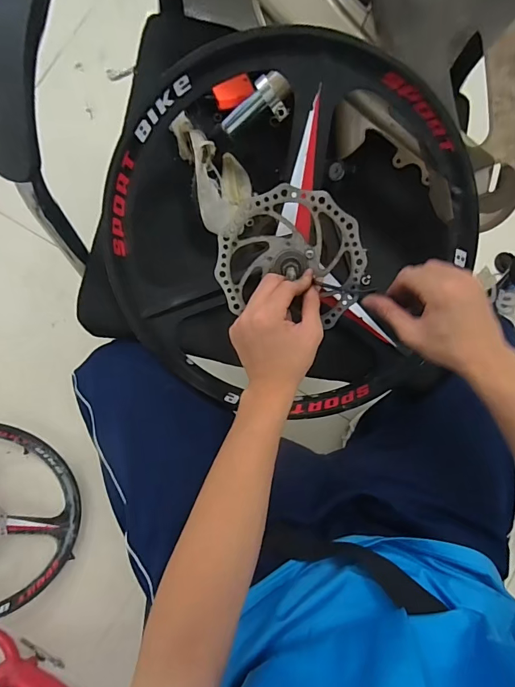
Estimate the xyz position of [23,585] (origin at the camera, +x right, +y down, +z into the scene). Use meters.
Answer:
(-0.530, 0.555, 0.918)

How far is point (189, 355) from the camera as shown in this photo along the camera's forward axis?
53.3 cm

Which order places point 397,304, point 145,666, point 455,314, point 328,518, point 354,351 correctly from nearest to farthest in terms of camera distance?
1. point 145,666
2. point 455,314
3. point 397,304
4. point 328,518
5. point 354,351

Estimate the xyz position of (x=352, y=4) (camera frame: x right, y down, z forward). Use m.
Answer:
(0.096, -0.331, 0.423)

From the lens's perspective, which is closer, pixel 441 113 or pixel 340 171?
pixel 441 113

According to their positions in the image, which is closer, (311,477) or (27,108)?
(27,108)

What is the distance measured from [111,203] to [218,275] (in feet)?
0.456

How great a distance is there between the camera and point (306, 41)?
399 mm

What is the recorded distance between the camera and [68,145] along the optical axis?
1.025 metres

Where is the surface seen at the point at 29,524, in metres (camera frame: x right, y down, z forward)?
(-0.488, 0.394, 0.879)

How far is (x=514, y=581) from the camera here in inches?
37.53

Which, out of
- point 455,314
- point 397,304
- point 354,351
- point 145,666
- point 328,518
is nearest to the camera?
point 145,666

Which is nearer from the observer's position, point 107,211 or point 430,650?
point 430,650

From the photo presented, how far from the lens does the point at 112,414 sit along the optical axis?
492mm

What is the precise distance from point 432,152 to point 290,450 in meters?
0.388

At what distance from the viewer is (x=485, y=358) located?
1.161ft

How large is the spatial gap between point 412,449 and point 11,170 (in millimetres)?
512

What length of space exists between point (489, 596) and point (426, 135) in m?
0.493

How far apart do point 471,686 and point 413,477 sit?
234 millimetres

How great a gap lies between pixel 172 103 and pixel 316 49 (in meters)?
0.147

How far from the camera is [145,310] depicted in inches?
19.84

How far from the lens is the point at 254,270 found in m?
0.432

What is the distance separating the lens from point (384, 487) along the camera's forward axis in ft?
1.516
